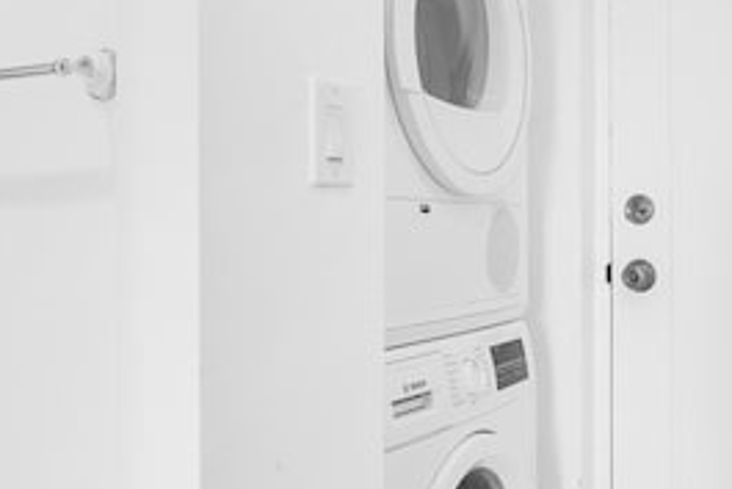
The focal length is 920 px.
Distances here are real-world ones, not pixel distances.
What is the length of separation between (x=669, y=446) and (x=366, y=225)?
96cm

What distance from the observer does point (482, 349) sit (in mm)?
1527

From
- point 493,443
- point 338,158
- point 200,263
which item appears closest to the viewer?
point 200,263

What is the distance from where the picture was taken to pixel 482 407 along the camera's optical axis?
1.49m

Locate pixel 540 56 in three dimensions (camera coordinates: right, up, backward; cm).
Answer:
(38, 40, -195)

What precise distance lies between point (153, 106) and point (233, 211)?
0.14 metres

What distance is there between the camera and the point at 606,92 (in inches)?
75.1

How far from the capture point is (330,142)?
115cm

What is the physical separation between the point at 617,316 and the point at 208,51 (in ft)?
3.94

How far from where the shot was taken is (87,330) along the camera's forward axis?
1196 millimetres

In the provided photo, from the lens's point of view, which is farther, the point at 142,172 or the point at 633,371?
the point at 633,371

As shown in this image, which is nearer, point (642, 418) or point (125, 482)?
point (125, 482)

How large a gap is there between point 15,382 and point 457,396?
0.63 metres

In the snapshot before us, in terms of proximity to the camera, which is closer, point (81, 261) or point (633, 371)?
point (81, 261)

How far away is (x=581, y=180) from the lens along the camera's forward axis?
74.9 inches

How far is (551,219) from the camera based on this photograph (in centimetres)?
193

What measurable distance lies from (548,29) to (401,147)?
752 mm

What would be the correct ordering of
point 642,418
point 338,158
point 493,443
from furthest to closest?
point 642,418 → point 493,443 → point 338,158

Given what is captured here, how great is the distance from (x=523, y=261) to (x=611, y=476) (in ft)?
1.75

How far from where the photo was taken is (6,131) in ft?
4.26

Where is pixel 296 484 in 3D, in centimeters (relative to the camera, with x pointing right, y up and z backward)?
(-8, -29, -110)

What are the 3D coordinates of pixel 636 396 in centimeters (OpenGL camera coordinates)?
(57, -32, -187)

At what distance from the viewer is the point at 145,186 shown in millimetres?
1020
